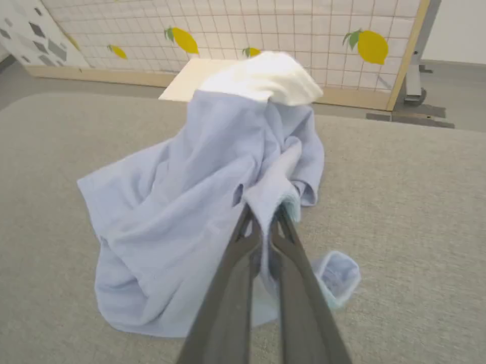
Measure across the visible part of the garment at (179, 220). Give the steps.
True span ≈ 23.5 cm
Opposite edges: (94, 287), (312, 117)
Apparent span = √((312 - 94)² + (287 - 117)²) = 276 px
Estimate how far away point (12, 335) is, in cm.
21.8
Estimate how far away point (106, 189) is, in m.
0.26
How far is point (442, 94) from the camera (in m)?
0.79
